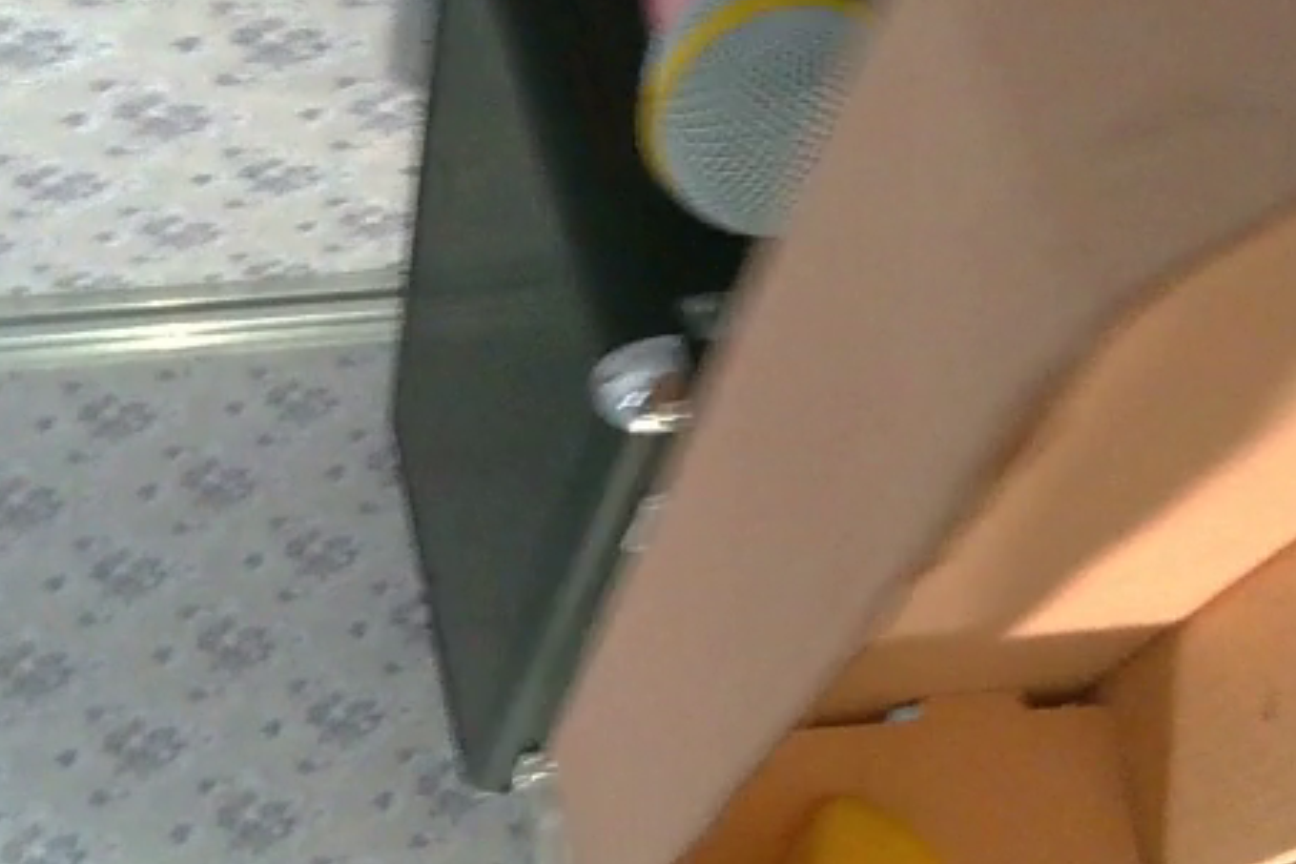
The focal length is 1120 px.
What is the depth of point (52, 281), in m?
0.758
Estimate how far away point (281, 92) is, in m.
0.622
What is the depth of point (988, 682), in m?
0.188
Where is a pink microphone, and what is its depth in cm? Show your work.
Pixel: (739, 78)
Edge pixels: (654, 38), (853, 16)
Span in the image = sqrt((853 - 654)^2 + (38 - 16)^2) = 200 px
Physical span: about 4.1 cm
Distance = focal length * physical span / span in the image = 1120 * 4.1 / 200 = 23.0 cm
